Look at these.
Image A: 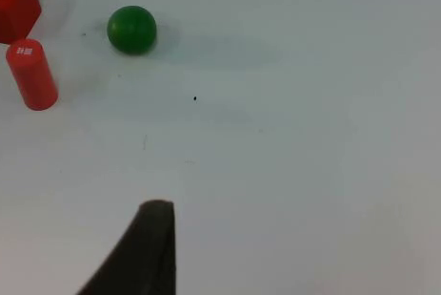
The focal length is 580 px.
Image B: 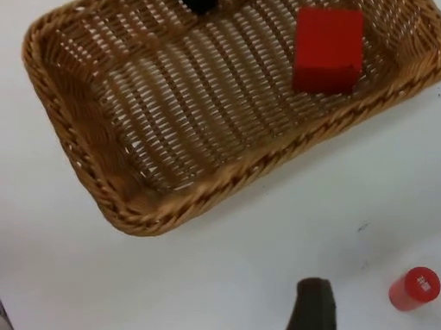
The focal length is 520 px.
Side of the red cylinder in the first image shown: left.
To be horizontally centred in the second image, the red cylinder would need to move left.
